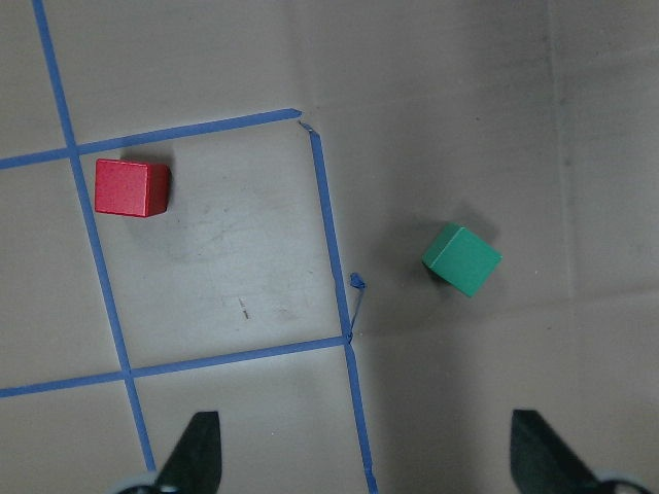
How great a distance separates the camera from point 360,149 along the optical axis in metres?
0.472

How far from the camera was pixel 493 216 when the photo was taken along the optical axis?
1.582ft

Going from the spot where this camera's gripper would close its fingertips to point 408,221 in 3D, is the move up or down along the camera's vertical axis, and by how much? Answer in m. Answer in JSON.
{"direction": "up", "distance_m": 0.085}

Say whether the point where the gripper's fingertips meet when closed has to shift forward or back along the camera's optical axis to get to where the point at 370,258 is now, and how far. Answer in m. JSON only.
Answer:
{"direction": "forward", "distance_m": 0.330}

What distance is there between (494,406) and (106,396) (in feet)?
1.377

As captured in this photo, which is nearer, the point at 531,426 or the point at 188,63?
the point at 531,426

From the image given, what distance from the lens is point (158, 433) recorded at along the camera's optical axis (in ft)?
1.715

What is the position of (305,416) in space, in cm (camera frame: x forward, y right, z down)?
(51.9, -2.9, 18.2)

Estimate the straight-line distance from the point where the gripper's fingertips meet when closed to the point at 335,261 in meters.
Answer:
0.333

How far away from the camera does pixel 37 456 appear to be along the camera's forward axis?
528 mm

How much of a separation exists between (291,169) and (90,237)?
0.717 ft

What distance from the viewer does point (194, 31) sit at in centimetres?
45.5

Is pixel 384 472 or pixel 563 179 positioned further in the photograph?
pixel 384 472

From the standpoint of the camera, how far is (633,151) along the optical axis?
0.471m

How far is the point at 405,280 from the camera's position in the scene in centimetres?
49.4

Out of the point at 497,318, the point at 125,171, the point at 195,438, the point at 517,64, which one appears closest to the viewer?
the point at 195,438

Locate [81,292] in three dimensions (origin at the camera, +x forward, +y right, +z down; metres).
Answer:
(0.497, -0.261, 0.046)

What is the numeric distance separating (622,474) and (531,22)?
492 mm

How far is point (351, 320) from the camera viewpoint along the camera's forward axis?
0.500 meters

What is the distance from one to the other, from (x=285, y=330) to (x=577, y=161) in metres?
0.341

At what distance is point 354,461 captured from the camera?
0.527 meters

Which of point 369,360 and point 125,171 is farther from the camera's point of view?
point 369,360

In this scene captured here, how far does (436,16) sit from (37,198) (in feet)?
1.416

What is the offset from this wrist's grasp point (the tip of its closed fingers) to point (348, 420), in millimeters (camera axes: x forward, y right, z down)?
(359, 5, 129)

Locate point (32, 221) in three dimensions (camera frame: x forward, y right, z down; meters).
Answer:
(0.486, -0.306, -0.028)

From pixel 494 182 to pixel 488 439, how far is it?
0.279 metres

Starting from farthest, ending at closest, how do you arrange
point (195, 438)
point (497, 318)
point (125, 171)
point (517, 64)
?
point (497, 318)
point (517, 64)
point (125, 171)
point (195, 438)
